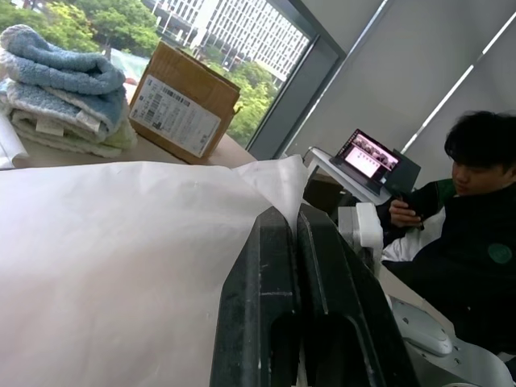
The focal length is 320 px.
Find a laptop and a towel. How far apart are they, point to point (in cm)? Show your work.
Laptop: pixel (363, 159), depth: about 108.4 cm
Towel: pixel (33, 60), depth: about 33.1 cm
Offset across the image: about 59.8 cm
Depth offset = 108.4 - 33.1 = 75.3 cm
Straight-line distance = sqrt(offset across the image^2 + depth offset^2) = sqrt(59.8^2 + 75.3^2) = 96.2 cm
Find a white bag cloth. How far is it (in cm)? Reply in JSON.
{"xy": [118, 253], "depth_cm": 8.8}
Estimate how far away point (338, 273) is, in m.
0.063
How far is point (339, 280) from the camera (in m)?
0.062
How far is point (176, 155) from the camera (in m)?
0.517
